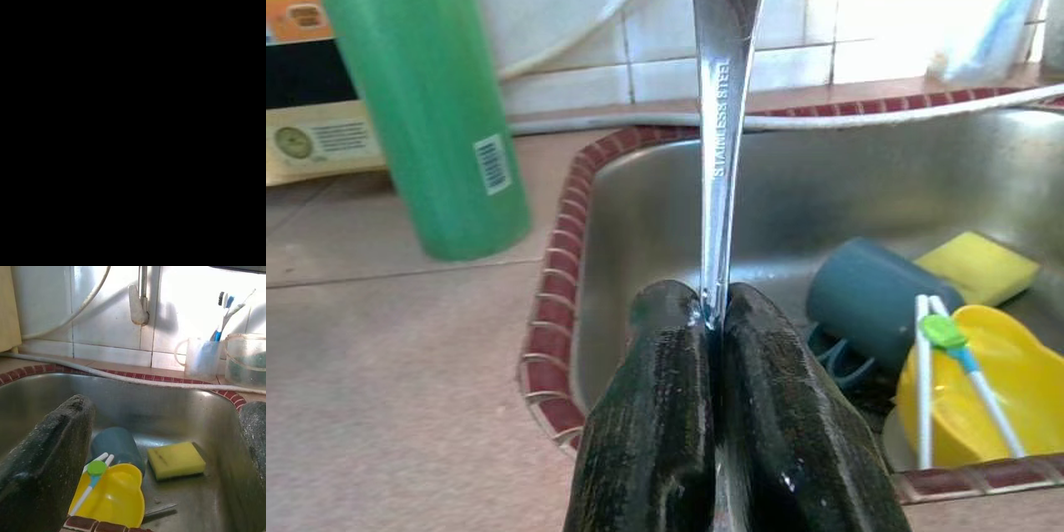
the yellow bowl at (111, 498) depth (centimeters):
29.5
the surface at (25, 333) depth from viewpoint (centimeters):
54.1
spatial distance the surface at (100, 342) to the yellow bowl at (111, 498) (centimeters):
34.4
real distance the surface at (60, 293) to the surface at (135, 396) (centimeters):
28.1
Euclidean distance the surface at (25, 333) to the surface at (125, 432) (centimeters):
34.8
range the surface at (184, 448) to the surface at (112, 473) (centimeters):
18.0
